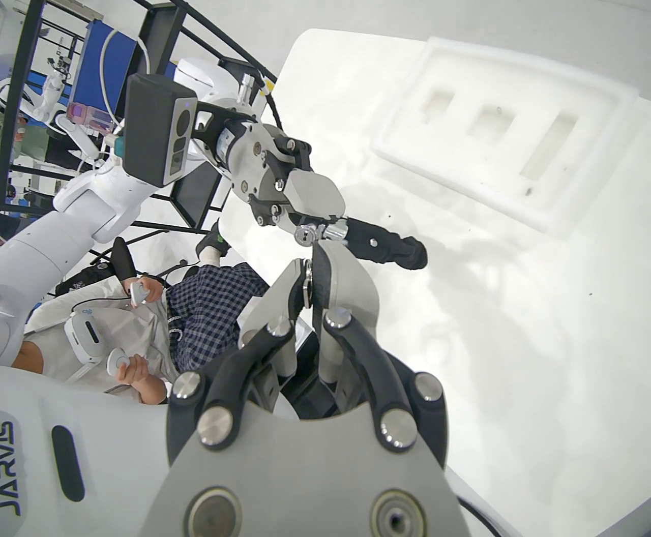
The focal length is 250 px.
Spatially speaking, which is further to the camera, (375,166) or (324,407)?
(324,407)

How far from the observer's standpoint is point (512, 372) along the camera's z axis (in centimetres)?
33.8

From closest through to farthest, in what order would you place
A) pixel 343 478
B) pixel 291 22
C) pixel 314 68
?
pixel 343 478 → pixel 314 68 → pixel 291 22

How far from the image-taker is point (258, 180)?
0.226 m

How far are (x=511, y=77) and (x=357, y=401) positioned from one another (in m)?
0.483

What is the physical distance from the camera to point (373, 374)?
6.7 centimetres

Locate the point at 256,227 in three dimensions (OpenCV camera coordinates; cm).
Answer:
(-16.4, -7.4, 66.0)

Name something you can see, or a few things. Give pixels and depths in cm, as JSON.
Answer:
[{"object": "keyhole", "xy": [305, 235], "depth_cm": 19.0}]

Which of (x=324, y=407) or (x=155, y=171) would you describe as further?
(x=324, y=407)

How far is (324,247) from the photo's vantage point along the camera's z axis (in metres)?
0.115

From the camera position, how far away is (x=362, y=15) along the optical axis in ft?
3.856

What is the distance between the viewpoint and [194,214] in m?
1.154

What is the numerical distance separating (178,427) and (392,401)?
56mm

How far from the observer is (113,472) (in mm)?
198

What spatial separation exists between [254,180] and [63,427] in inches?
11.24

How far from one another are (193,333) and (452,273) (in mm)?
664

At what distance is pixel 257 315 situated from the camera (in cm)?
9.5

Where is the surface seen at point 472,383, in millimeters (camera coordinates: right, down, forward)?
(249, 206, 367)
